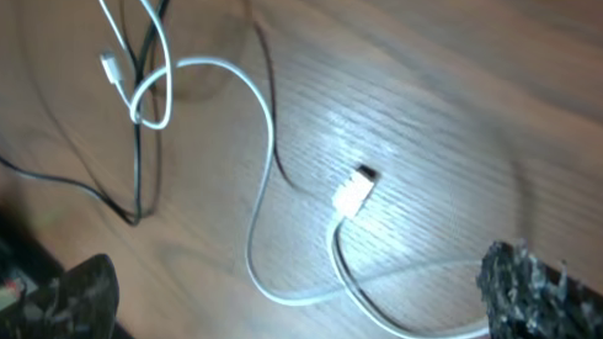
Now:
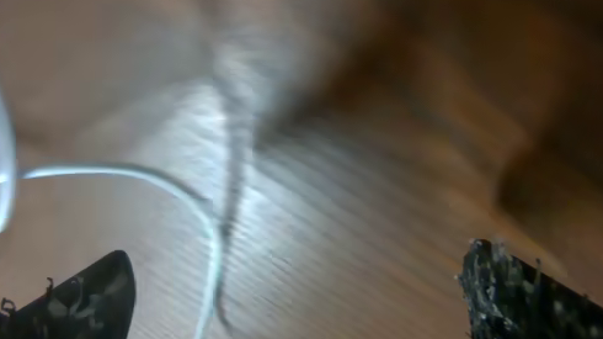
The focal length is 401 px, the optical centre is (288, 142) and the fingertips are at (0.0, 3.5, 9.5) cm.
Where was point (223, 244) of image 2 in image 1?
[273, 117]
